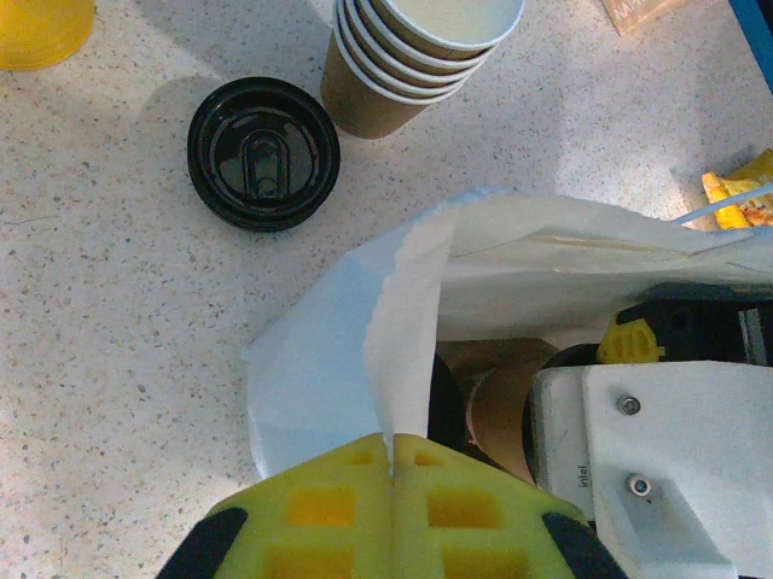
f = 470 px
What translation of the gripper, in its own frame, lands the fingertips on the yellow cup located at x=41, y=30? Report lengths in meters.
left: 0.20 m; up: 0.08 m; forward: 0.23 m
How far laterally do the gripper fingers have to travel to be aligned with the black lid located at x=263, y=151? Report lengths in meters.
left: 0.08 m
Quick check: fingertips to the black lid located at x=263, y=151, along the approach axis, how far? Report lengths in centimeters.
around 24 cm
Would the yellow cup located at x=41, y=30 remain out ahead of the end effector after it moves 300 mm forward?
no
